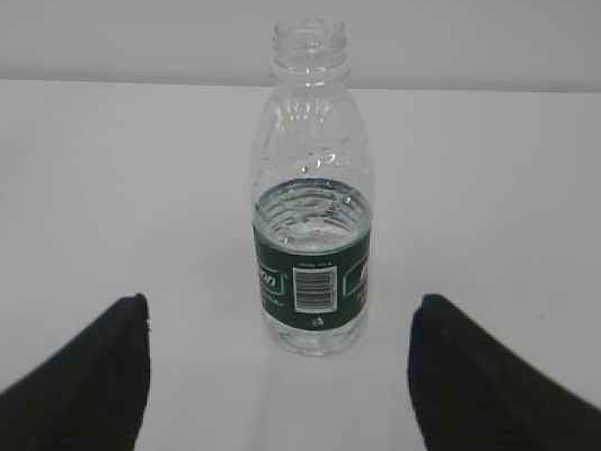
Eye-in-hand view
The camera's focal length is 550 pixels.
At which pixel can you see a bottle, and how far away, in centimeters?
column 314, row 210, 25.1 centimetres
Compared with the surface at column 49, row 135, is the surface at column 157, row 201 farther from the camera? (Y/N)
N
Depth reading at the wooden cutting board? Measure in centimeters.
I'd need a view that shows the wooden cutting board, and this one doesn't.
